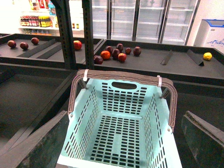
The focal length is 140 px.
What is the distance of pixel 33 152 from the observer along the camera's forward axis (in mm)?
62

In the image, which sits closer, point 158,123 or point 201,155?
point 201,155

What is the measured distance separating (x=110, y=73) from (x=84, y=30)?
0.53 meters

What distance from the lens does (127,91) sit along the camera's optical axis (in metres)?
0.59

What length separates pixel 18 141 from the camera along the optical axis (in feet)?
1.51

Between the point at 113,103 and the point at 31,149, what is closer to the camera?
the point at 31,149

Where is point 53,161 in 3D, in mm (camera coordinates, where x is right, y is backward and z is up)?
(-34, -81, -45)

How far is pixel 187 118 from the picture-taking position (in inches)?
3.71

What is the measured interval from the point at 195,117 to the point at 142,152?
47.5 centimetres

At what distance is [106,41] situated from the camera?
1611 millimetres

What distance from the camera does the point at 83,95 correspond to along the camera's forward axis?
0.46 metres

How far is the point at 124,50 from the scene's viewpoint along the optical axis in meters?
1.54

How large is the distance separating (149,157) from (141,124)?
0.18m

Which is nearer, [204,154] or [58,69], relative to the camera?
[204,154]

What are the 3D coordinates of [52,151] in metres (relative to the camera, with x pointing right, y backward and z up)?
(-0.034, -0.079, -0.038)

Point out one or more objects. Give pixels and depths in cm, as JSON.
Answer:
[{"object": "basket", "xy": [159, 139], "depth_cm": 39.9}]

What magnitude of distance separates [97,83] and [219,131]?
1.719 feet

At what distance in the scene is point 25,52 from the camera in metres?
1.29
